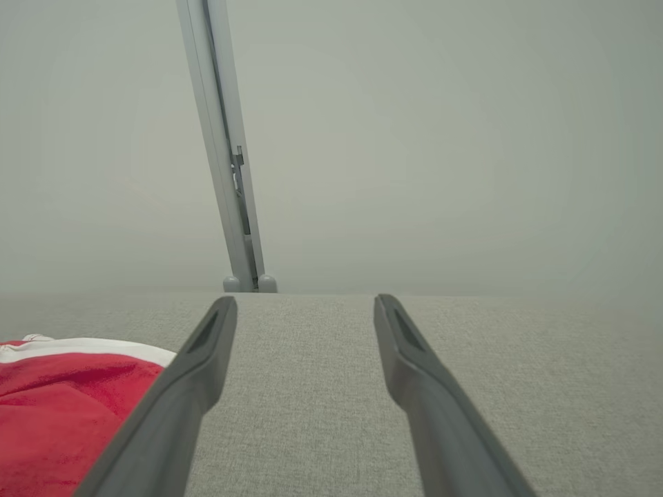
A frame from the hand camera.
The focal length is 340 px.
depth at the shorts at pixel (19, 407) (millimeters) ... 182
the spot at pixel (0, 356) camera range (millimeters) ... 211
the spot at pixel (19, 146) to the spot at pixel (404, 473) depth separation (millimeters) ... 449
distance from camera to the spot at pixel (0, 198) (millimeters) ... 705
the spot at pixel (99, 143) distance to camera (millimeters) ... 629
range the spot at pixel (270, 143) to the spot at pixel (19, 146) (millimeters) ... 528
